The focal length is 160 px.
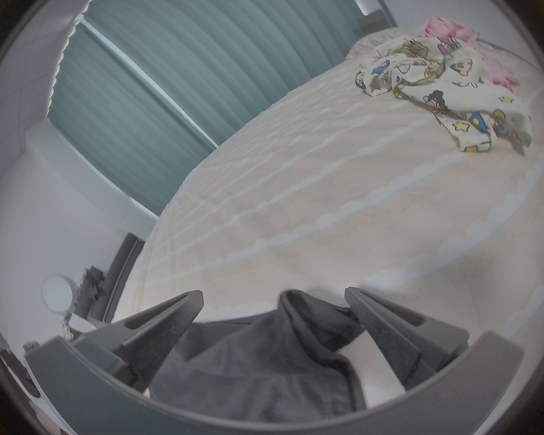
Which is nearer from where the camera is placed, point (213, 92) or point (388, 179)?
point (388, 179)

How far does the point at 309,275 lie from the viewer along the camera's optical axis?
0.134 meters

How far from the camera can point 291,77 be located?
3.207ft

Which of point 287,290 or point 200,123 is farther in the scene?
point 200,123

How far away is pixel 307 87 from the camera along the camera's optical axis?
62.7 cm

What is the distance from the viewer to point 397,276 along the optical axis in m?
0.089

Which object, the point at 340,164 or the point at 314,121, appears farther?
the point at 314,121

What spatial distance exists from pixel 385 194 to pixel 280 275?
131 mm

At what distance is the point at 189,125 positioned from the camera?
1.202 metres

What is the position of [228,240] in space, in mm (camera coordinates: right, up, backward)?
(-71, -37, -246)

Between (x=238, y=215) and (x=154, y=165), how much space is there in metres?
1.863

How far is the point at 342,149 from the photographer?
205mm

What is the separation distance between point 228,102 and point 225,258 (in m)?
1.397

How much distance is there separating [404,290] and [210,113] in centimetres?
158.6

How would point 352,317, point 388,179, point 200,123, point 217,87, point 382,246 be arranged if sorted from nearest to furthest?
1. point 352,317
2. point 382,246
3. point 388,179
4. point 217,87
5. point 200,123

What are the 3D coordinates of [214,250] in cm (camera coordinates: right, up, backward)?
(-9.8, -5.7, -25.3)

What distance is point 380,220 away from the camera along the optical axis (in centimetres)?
12.0

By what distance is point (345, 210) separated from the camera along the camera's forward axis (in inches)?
5.87

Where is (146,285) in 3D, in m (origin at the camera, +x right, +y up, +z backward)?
(-0.394, -0.214, -0.381)

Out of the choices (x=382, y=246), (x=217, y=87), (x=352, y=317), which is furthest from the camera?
(x=217, y=87)

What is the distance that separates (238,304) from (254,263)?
0.051 metres

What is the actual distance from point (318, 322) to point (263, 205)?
0.180m

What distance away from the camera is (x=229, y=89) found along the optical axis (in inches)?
40.37
